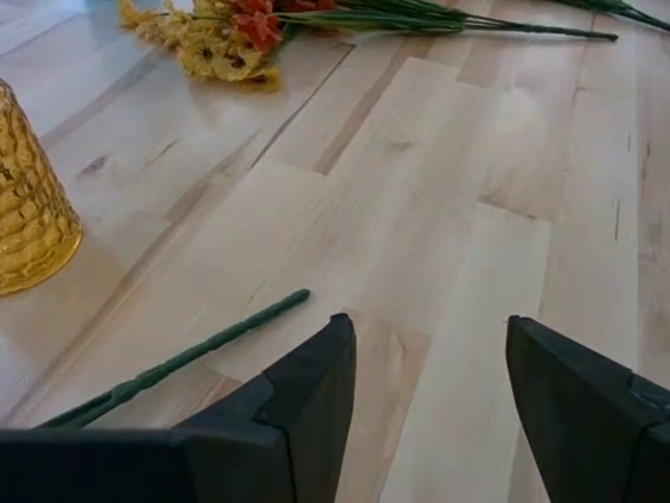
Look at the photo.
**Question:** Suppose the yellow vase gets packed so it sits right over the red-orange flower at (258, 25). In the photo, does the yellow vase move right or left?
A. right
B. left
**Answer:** A

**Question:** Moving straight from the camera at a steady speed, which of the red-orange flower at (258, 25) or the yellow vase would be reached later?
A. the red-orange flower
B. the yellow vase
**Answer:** A

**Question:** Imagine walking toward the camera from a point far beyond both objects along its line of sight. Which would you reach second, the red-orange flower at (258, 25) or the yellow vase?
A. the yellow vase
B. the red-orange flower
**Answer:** A

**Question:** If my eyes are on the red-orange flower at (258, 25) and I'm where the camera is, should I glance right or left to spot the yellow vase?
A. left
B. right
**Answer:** A

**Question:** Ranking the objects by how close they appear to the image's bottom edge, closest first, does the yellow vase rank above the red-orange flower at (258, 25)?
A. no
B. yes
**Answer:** B

